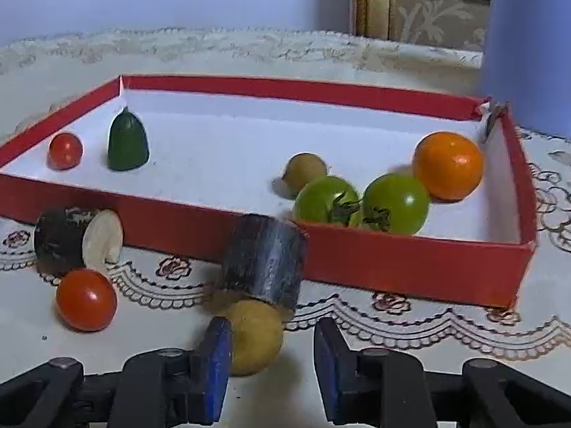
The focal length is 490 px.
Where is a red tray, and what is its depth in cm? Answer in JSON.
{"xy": [225, 136], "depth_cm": 36.3}
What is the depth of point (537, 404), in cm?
7.2
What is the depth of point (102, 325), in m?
0.197
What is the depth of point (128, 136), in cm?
31.5
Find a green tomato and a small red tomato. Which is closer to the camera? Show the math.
Green tomato: at (396, 202), depth ~ 23.6 cm
Small red tomato: at (86, 300), depth ~ 19.4 cm
Comparison: 19.4 < 23.6
Answer: small red tomato
